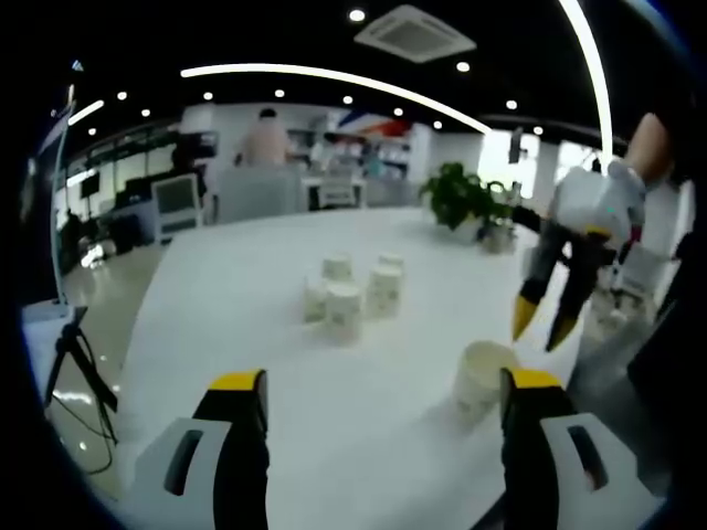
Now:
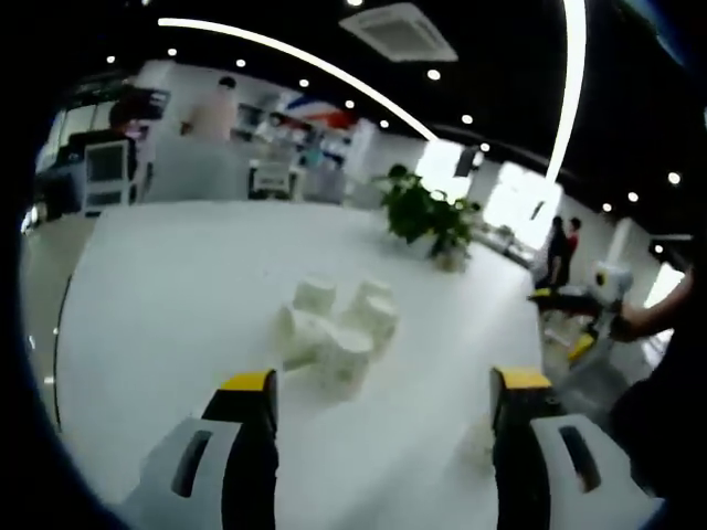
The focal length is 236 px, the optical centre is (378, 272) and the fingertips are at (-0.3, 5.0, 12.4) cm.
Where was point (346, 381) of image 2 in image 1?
[340, 327]
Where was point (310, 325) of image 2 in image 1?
[319, 286]
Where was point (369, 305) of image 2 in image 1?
[375, 271]
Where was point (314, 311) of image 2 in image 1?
[327, 279]
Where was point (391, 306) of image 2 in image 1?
[397, 270]
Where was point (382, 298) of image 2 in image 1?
[391, 266]
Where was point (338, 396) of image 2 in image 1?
[339, 344]
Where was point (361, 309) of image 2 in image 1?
[370, 275]
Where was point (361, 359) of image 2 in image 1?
[350, 306]
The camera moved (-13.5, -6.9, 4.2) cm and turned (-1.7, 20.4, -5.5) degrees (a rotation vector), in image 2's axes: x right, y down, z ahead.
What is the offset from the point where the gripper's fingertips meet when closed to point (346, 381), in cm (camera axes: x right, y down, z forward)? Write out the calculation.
In image 1: (340, 327)
Lens distortion: small
Corrected for the turn = (340, 327) rotated by (1.7, -20.4, 5.5) degrees = (239, 318)
Shift in x = 239 - 346 = -107 px
Pixels from centre = 239 - 378 = -139 px
Depth = (focal length × move right - pixels from centre × move ahead) / shift = (236 × (-13.5) - (-139) × 4.2) / (-107) = (-3186 - (-583.8)) / (-107) = -2602.2 / (-107) = 24.3 cm
Right of the camera ≈ -3.7 cm
Down from the camera ≈ 12.2 cm
Offset = (right, down, depth) - fingertips = (-3.7, 12.2, 24.3) - (-0.3, 5.0, 12.4) = (-3.4, 7.2, 11.9) cm
Between the fingers? no
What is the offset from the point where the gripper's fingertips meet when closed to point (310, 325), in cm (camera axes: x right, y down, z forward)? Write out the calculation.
In image 1: (319, 286)
Lens distortion: small
Corrected for the turn = (319, 286) rotated by (1.7, -20.4, 5.5) degrees = (215, 269)
Shift in x = 215 - 310 = -95 px
Pixels from centre = 215 - 378 = -163 px
Depth = (focal length × move right - pixels from centre × move ahead) / shift = (236 × (-13.5) - (-163) × 4.2) / (-95) = (-3186 - (-684.6)) / (-95) = -2501.4 / (-95) = 26.3 cm
Right of the camera ≈ -8.0 cm
Down from the camera ≈ 6.2 cm
Offset = (right, down, depth) - fingertips = (-8.0, 6.2, 26.3) - (-0.3, 5.0, 12.4) = (-7.7, 1.2, 13.9) cm
Between the fingers? no
